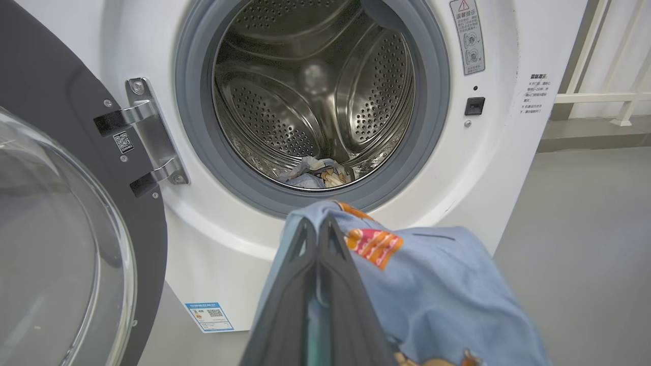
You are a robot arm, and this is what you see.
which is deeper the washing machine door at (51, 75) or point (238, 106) point (238, 106)
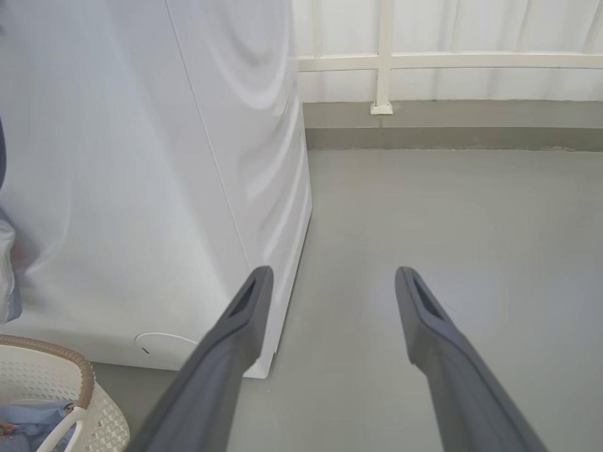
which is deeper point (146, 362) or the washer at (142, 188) point (146, 362)
